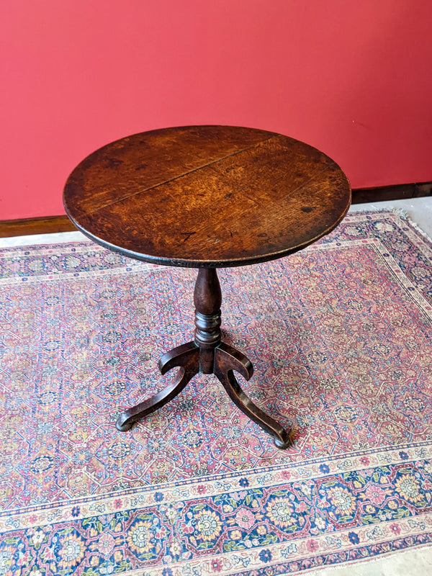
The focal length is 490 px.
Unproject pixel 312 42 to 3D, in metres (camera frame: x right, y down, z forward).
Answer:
(0.54, -1.39, 2.76)

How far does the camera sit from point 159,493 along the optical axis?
1.74 meters

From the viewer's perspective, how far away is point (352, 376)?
218 cm

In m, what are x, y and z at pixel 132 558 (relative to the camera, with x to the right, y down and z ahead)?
(-0.27, 0.87, 1.57)

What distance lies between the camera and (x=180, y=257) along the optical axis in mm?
1304

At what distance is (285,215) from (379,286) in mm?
1423

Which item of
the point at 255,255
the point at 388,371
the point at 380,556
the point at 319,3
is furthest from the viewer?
the point at 319,3

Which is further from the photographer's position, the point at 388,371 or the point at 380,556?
the point at 388,371

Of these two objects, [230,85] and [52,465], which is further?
[230,85]

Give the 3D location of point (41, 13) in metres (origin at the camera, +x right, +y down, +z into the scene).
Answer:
(-0.85, -1.33, 2.37)

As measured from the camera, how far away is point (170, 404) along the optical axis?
6.72ft

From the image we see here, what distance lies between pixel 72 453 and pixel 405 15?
9.47 feet

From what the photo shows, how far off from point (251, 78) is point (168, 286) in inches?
50.6

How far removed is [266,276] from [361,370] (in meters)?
0.78

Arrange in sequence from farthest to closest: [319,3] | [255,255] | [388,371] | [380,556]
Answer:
[319,3] → [388,371] → [380,556] → [255,255]

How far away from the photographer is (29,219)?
295 cm

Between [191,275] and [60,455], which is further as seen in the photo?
[191,275]

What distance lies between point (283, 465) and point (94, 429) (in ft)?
2.45

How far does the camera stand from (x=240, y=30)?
8.61ft

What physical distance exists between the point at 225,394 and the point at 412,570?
91 centimetres

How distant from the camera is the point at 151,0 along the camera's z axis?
2.44 meters

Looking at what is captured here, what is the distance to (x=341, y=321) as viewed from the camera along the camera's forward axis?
2.46 meters

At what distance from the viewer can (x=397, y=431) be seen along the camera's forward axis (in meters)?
1.96
